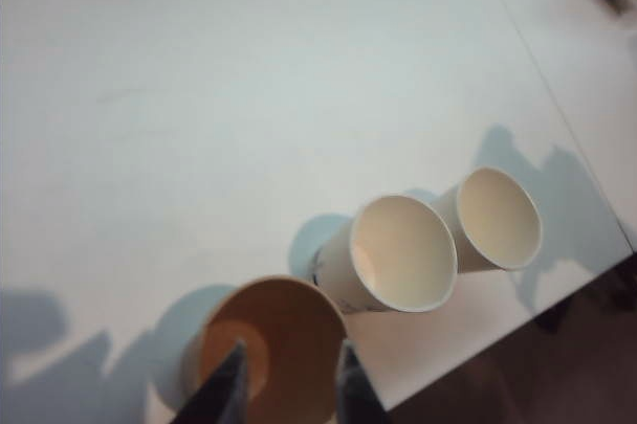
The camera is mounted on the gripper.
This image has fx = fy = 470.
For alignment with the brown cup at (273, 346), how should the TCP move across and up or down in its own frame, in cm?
3.3 centimetres to the left; 15.9 centimetres down
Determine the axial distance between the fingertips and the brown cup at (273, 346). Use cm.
about 14.3 centimetres
